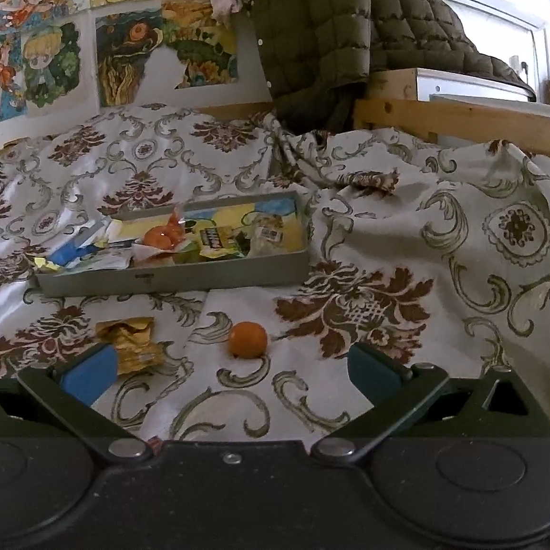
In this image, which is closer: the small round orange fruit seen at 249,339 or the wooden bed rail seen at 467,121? small round orange fruit
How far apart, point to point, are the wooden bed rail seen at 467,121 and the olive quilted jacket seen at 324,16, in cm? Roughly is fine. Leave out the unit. 51
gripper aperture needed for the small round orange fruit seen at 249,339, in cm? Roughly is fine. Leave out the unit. 4
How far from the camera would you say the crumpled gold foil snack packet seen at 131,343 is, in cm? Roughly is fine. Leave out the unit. 33
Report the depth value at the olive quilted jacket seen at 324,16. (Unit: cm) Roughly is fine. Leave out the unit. 71
